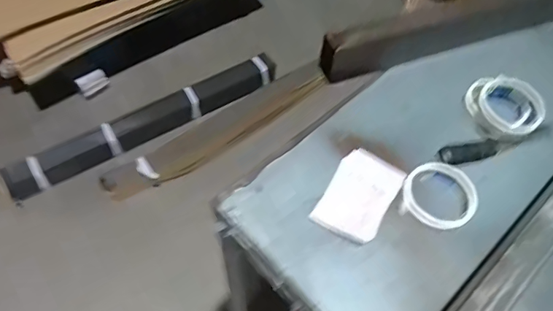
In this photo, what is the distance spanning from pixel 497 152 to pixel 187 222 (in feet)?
3.829

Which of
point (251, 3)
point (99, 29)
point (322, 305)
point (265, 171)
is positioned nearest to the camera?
point (322, 305)

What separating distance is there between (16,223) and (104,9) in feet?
2.676

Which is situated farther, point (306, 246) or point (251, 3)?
point (251, 3)

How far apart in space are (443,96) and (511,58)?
0.545ft

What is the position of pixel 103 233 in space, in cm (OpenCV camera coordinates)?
(-60.4, 27.3, 158.9)

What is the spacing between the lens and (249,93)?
176.5 centimetres

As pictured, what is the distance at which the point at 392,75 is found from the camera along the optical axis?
2.320 ft

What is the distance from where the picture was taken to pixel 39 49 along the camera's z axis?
1620mm

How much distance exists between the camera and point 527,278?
1.577 ft

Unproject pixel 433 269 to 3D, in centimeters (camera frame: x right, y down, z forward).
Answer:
(19.4, 14.0, 56.1)

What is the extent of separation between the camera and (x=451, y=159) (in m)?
0.652

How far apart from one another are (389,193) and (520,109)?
0.262 meters

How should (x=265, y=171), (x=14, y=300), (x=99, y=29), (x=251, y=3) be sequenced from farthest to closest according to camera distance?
(x=251, y=3) → (x=99, y=29) → (x=14, y=300) → (x=265, y=171)

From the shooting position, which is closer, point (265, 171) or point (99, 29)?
point (265, 171)

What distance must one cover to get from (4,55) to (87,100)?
0.316 metres

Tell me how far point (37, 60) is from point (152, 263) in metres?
0.841

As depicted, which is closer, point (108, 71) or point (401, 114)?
point (401, 114)

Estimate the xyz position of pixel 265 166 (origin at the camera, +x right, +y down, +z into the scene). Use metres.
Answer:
(-0.016, 0.016, 0.635)

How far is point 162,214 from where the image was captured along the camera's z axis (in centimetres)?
159.4

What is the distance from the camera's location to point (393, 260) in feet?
1.859

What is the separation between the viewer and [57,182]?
1.580 m

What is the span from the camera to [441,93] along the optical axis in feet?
2.277
